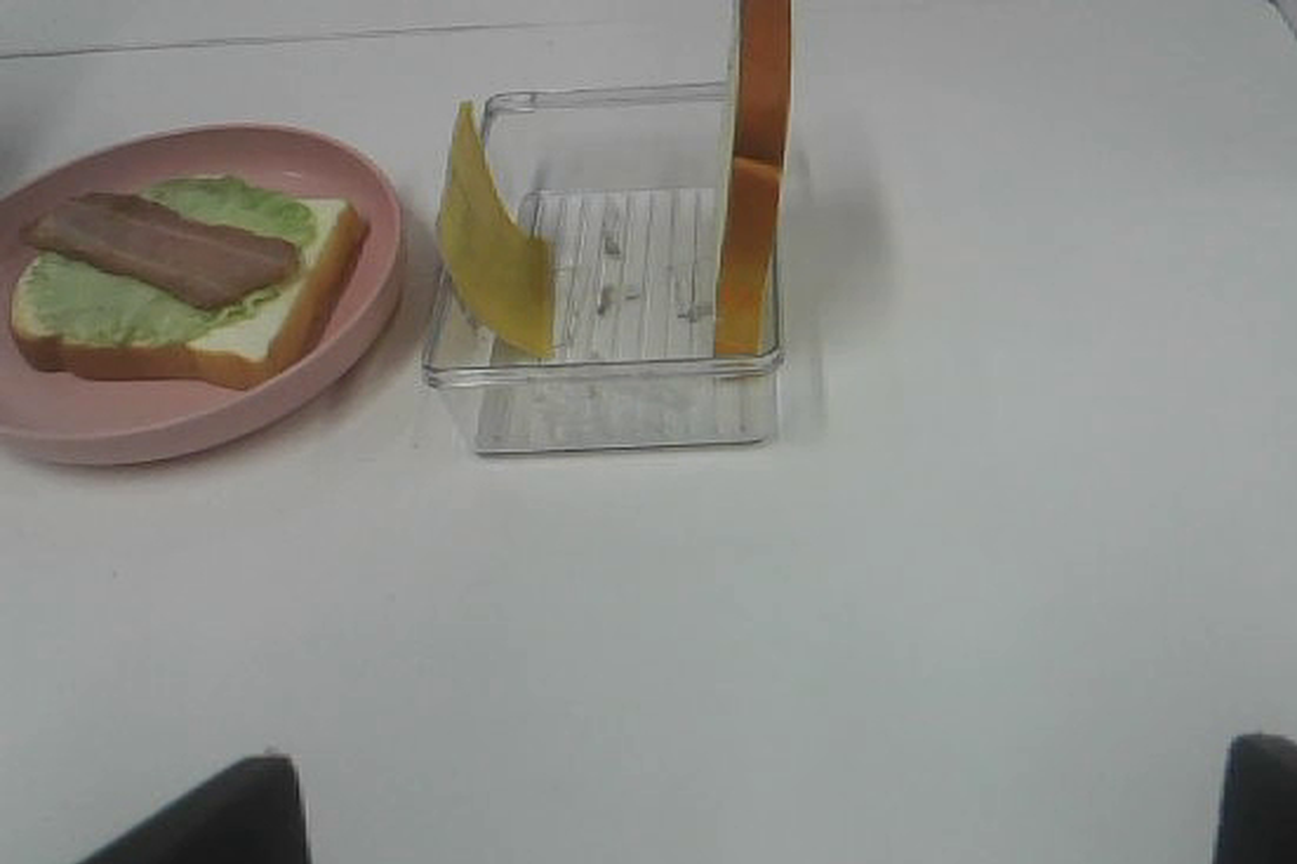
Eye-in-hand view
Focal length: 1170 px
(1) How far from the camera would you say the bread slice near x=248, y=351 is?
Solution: 47.7 cm.
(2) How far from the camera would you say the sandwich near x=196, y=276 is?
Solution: 49.5 cm.
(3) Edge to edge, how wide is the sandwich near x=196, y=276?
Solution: 13.3 cm.
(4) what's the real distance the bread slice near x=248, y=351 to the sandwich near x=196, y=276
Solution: 4.9 cm.
